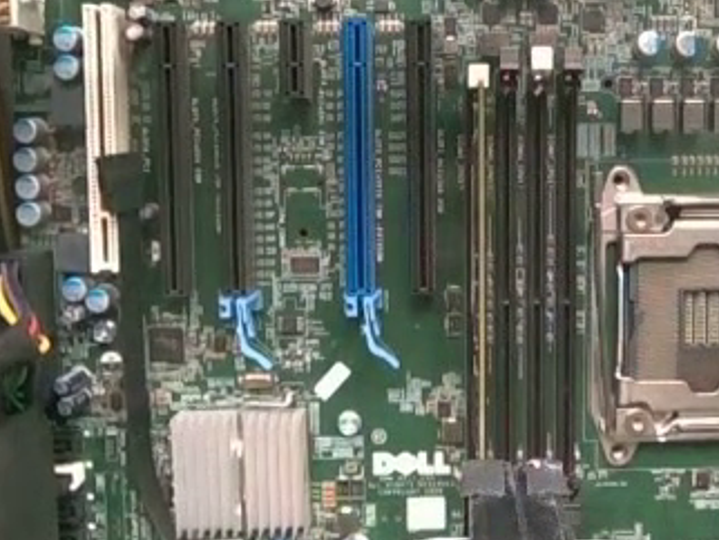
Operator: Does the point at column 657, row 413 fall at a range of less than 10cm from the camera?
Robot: No
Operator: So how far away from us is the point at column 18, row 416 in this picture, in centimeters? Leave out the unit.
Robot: 27.7
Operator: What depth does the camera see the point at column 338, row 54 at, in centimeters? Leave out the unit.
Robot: 29.2
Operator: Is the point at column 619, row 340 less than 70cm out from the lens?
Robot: Yes
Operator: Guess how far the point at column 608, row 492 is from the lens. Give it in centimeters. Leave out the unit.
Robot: 30.5
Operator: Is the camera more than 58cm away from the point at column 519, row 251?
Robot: No
